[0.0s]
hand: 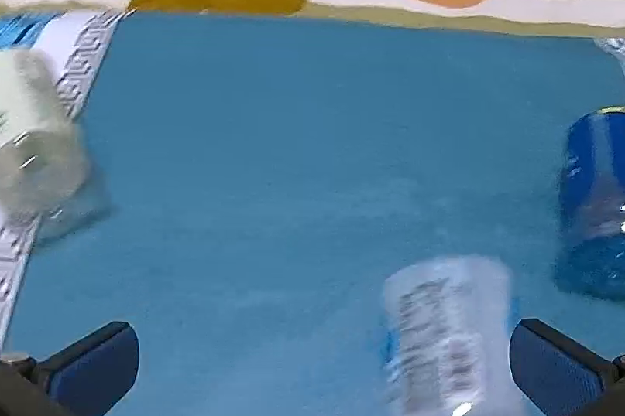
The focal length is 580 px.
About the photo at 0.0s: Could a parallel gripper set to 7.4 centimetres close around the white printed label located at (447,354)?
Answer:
yep
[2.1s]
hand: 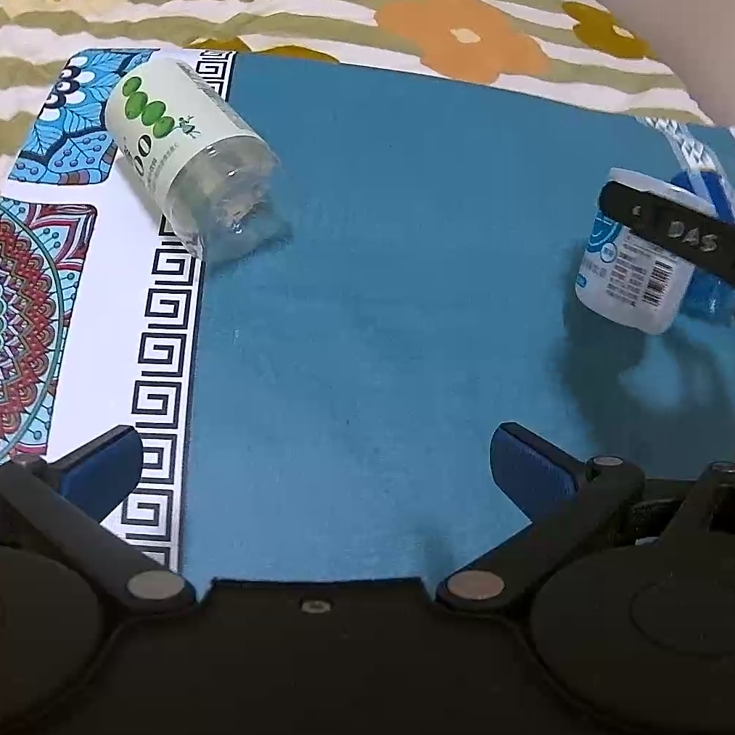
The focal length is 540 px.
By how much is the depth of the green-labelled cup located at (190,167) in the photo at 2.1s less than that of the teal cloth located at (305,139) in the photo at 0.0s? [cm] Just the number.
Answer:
11
